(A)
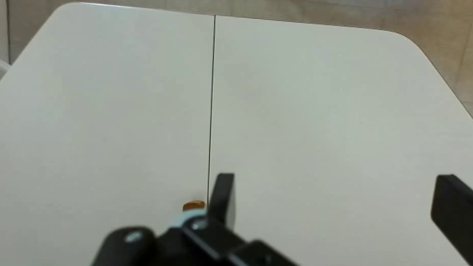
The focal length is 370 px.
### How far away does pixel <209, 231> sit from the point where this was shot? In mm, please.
about 112 mm

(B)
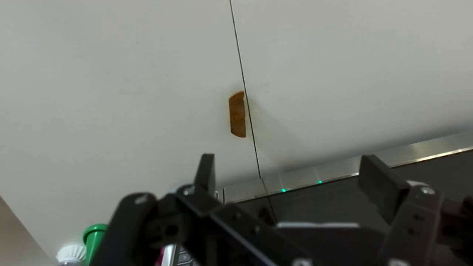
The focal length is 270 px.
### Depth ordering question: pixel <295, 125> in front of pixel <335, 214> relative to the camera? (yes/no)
no

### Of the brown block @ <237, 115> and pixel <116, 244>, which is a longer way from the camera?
the brown block @ <237, 115>

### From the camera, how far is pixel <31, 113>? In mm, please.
about 405 mm

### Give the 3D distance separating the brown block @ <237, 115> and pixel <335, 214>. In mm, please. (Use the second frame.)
about 191 mm

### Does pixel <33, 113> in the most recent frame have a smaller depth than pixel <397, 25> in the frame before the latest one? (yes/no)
yes

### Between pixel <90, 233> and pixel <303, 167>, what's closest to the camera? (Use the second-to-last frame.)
pixel <303, 167>

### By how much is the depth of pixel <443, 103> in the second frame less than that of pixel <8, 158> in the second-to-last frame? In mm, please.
200 mm

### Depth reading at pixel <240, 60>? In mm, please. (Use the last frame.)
about 391 mm

